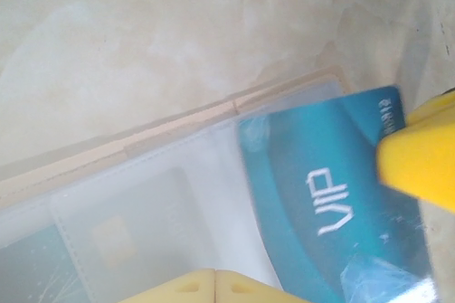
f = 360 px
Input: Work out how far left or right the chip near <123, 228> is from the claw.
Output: left: 2.5 cm
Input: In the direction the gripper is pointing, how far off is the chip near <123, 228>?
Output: 0.9 cm
